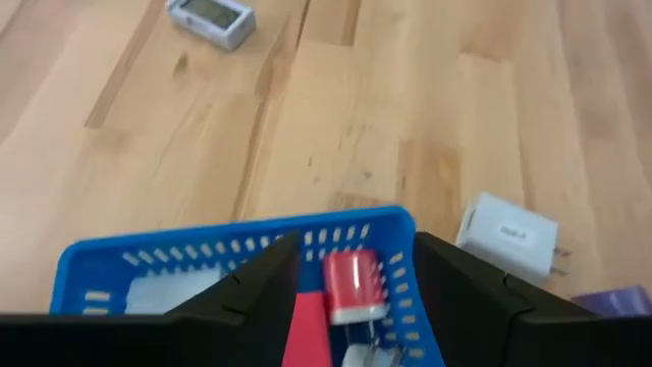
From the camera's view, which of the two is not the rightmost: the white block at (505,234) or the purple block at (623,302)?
the white block
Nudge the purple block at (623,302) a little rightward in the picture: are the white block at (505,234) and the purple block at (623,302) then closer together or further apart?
further apart
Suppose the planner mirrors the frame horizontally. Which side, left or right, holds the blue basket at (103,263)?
right
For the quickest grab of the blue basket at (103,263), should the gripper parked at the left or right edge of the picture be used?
left
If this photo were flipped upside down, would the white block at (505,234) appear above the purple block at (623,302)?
no
